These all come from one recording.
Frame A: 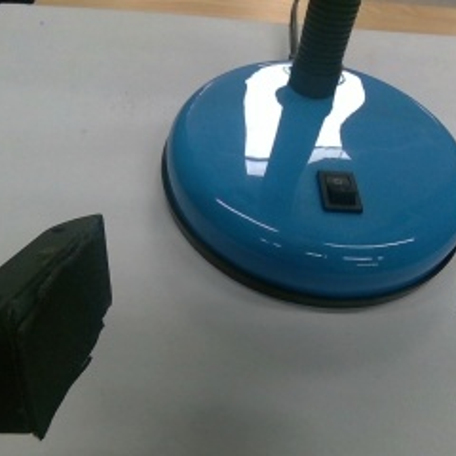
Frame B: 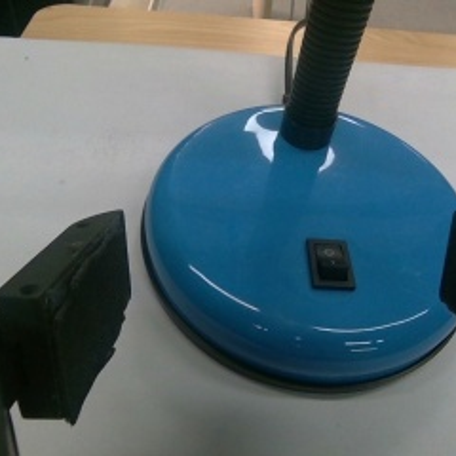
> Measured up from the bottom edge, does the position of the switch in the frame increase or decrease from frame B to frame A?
Increase.
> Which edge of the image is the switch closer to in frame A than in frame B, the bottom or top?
Top.
